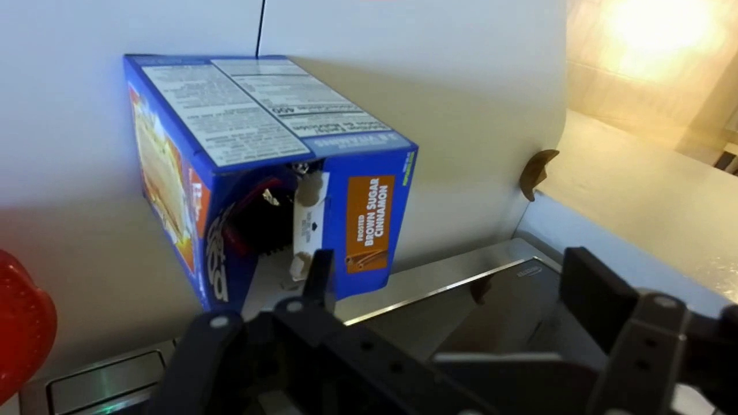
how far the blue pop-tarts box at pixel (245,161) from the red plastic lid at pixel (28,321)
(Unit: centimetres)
16.8 centimeters
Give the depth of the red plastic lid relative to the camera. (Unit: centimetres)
21.9 centimeters
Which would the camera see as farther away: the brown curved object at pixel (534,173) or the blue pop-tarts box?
the brown curved object
